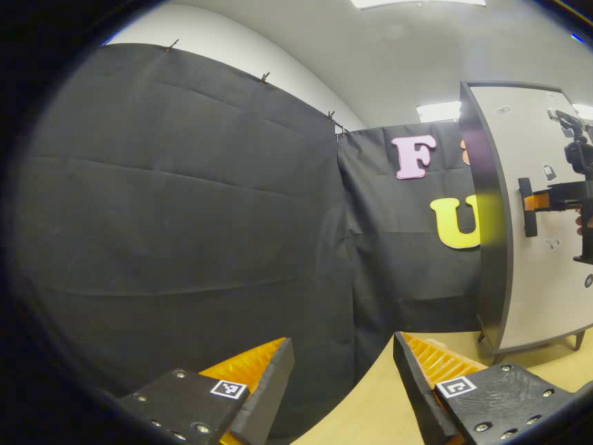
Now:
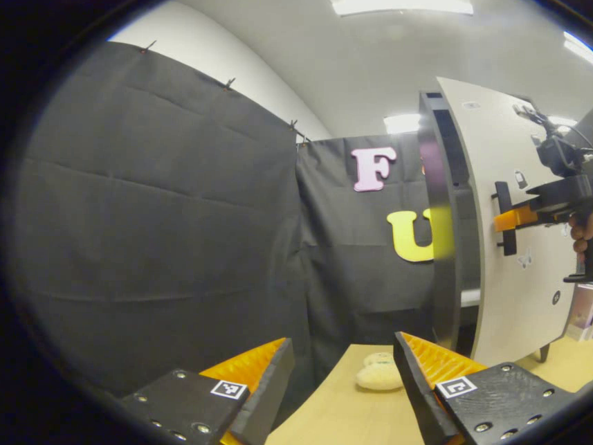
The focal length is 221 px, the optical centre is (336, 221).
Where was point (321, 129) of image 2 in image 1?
[355, 119]
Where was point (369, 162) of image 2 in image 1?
[410, 150]
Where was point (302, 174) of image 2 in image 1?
[344, 163]
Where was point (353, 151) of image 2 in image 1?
[393, 140]
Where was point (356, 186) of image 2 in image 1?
[398, 174]
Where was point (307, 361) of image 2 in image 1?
[350, 350]
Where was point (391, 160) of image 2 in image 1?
[431, 147]
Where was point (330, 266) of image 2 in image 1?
[376, 254]
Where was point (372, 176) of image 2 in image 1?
[414, 163]
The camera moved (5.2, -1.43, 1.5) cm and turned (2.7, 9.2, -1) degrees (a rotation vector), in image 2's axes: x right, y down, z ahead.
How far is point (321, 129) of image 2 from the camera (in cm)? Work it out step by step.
Match in image 1: (355, 119)
Lens distortion: too large to triangulate
Depth ≈ 305.4 cm
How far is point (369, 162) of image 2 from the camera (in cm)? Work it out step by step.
Match in image 1: (410, 150)
Lens distortion: too large to triangulate
Depth ≈ 139.9 cm
